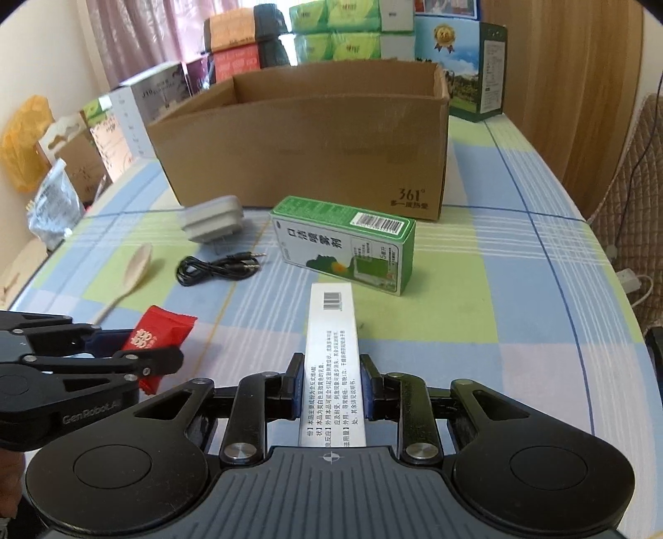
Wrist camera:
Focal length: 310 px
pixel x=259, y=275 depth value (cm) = 27.9
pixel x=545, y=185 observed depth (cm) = 33.0
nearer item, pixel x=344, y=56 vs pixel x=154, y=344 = pixel x=154, y=344
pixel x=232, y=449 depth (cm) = 5.7
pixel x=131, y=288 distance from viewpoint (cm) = 28.2
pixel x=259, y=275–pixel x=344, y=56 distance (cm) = 46.1
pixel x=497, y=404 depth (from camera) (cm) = 7.4
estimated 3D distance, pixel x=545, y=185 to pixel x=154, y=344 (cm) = 47.0
